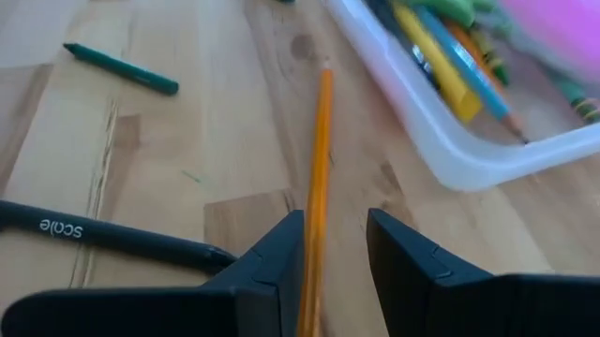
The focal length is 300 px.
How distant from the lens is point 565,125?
0.490 ft

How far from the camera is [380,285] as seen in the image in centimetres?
8.8

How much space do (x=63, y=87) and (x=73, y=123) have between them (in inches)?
1.31

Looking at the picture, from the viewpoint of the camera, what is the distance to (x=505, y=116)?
0.449 ft

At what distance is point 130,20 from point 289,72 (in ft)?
0.432

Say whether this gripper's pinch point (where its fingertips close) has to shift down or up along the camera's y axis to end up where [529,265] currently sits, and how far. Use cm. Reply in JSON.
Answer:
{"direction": "down", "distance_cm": 1.9}

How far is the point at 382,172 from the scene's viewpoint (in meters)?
0.141

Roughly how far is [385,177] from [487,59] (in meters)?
0.090

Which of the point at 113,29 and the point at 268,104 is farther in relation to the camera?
the point at 113,29

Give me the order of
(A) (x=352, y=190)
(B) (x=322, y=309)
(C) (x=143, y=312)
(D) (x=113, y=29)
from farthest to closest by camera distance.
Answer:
(D) (x=113, y=29), (A) (x=352, y=190), (B) (x=322, y=309), (C) (x=143, y=312)

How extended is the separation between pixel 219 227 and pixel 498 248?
0.372 ft

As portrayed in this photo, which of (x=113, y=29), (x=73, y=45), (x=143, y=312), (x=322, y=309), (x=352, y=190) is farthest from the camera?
(x=113, y=29)

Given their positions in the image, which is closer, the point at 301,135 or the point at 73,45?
the point at 301,135

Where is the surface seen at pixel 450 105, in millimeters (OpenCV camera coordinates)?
(72, -32, 150)

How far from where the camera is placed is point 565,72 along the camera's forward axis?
6.30 inches

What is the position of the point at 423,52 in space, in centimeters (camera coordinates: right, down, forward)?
(6.4, -6.3, 16.4)

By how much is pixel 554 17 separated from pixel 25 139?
313 millimetres

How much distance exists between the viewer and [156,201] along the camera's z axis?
134mm

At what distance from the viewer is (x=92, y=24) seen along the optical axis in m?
0.214

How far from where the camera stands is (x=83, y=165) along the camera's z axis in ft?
0.483

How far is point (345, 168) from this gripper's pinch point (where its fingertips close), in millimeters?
39

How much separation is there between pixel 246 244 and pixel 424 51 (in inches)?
5.35

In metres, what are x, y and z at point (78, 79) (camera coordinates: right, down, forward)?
(-0.138, -0.055, 0.182)

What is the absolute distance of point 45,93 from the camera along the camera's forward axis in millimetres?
175

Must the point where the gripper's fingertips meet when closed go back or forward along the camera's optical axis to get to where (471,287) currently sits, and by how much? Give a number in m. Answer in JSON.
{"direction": "back", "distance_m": 0.063}

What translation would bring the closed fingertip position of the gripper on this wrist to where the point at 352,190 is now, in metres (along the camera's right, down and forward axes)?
(0.010, -0.009, 0.026)

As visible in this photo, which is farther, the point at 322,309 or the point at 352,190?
the point at 352,190
